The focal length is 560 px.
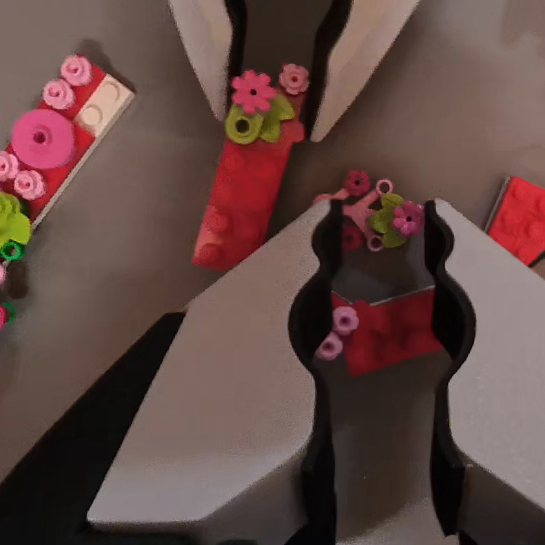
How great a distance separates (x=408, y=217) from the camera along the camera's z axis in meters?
0.151

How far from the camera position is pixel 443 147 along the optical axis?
0.156m

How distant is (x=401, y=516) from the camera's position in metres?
0.167

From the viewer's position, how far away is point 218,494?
0.070 meters

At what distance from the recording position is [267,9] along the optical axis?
16.1cm

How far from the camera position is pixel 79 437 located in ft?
0.268
